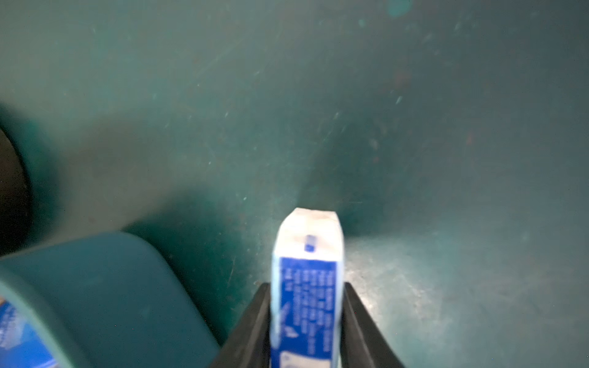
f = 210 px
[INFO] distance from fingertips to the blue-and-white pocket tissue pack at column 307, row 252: 3.4 centimeters.
